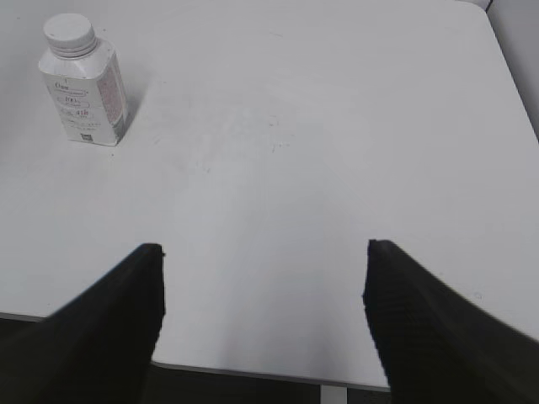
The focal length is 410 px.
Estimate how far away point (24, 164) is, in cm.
42.2
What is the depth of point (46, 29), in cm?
35.0
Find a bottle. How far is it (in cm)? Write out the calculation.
Pixel: (85, 98)
Edge pixels: (50, 94), (118, 67)
Apparent size = sqrt((118 - 50)^2 + (94 - 67)^2) = 73 px
True size: about 6.7 cm
Depth = focal length * true size / apparent size = 410 * 6.7 / 73 = 37.6 cm
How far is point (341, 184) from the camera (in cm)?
44.1
